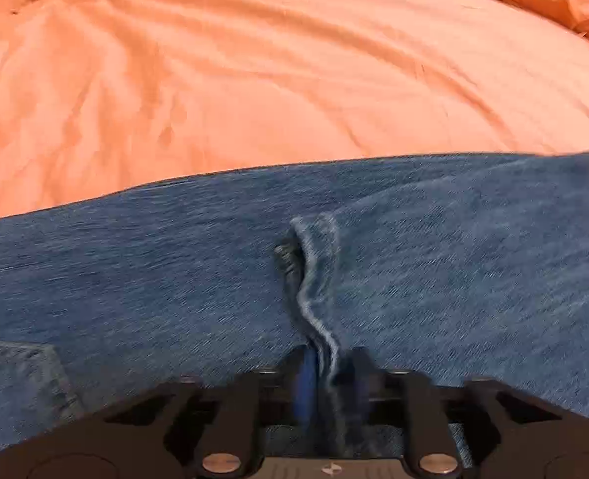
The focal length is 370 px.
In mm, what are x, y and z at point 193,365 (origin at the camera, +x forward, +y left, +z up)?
(144, 44, -52)

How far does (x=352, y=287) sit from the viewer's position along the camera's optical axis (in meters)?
0.167

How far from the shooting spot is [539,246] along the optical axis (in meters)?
0.192

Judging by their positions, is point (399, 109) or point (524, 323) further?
point (399, 109)

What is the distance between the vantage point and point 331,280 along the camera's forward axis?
164 mm

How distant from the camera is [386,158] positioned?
0.215 meters

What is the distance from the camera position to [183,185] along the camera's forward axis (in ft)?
0.615

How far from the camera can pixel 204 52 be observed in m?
0.293

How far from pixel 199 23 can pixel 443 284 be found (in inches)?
13.57

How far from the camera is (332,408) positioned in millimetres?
128

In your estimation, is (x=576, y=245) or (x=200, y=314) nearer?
(x=200, y=314)

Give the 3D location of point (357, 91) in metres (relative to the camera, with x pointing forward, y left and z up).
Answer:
(0.267, -0.047, 0.116)

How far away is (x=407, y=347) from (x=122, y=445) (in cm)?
12.7

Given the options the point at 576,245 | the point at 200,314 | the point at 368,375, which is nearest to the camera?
the point at 368,375

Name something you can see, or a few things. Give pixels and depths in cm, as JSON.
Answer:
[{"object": "orange bed cover", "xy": [279, 75], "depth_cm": 27.3}, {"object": "pants", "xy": [320, 274], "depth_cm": 16.2}]

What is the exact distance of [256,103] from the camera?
0.824ft

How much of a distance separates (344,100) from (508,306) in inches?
7.17

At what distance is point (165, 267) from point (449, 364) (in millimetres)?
141
